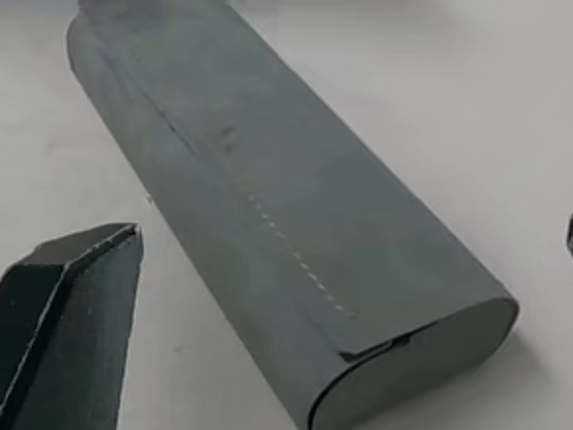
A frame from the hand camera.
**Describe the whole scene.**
A long grey case with rounded ends and a stitched line along its flap lies diagonally on a plain, pale surface. A dark gripper finger reaches in from the lower left, and a small bit of something dark shows at the right edge.

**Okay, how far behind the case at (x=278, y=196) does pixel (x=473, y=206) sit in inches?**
1.9 inches

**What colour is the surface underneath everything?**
Pale grey or off-white

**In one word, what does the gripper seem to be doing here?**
Grasping

